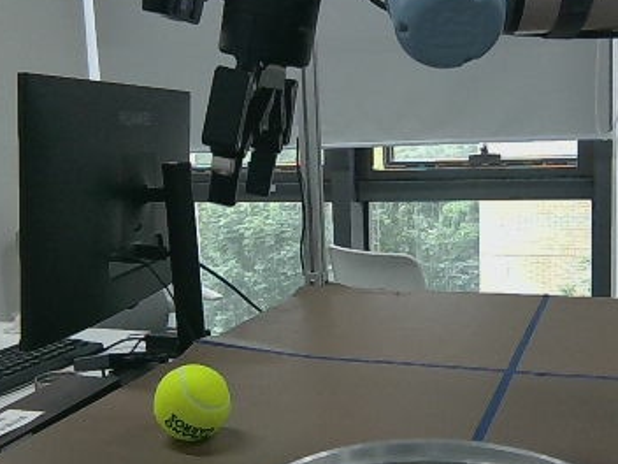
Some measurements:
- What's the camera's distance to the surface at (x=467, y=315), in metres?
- Its depth is about 1.152 m.
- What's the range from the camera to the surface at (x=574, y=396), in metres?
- 0.814 m from the camera.
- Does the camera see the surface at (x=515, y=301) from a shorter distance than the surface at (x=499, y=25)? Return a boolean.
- false
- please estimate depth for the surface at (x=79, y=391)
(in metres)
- About 1.021 m from the camera.
